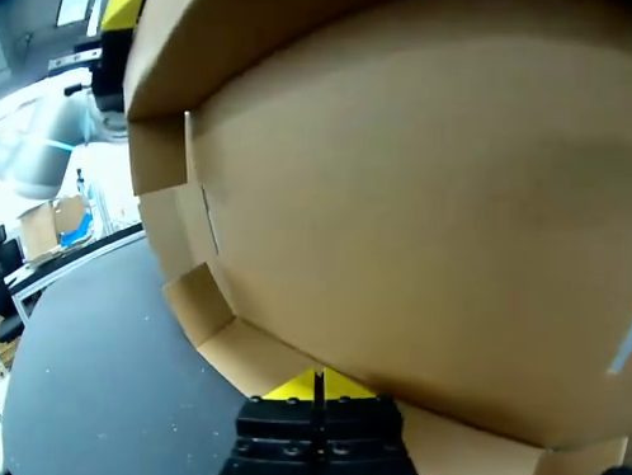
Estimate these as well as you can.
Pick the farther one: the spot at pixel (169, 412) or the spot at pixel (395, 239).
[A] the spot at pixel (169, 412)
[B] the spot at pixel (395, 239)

[A]

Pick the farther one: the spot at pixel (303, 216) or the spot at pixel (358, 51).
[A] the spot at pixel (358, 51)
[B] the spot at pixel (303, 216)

[B]

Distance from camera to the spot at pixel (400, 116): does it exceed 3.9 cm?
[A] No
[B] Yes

[B]

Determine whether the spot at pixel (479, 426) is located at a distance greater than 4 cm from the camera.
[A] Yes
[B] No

[A]

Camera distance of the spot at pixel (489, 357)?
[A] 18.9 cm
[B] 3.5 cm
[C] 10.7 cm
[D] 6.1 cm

[D]

